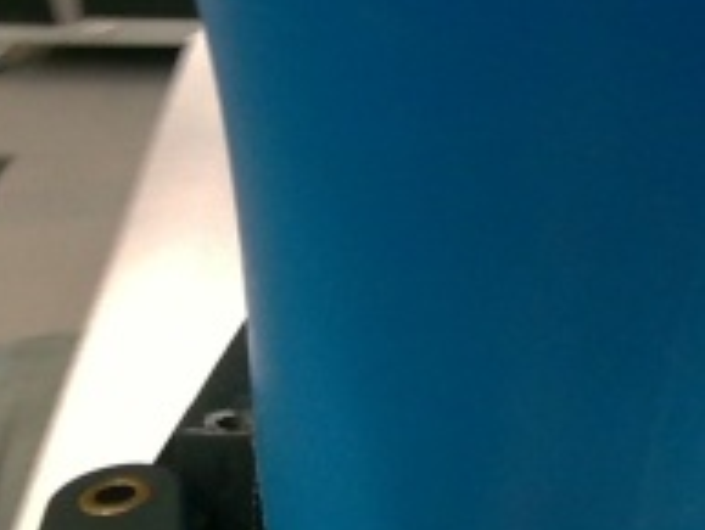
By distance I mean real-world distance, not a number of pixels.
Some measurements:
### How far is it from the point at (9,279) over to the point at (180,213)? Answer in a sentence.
distance from the point at (9,279) to the point at (180,213) is roughly 1.18 m

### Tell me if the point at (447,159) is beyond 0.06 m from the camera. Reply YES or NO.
NO

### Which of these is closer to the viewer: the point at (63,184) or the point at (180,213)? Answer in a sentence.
Depth-wise, of the point at (63,184) and the point at (180,213), the nearer is the point at (180,213).

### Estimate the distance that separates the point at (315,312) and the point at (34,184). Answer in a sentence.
The distance from the point at (315,312) to the point at (34,184) is 1.76 m.

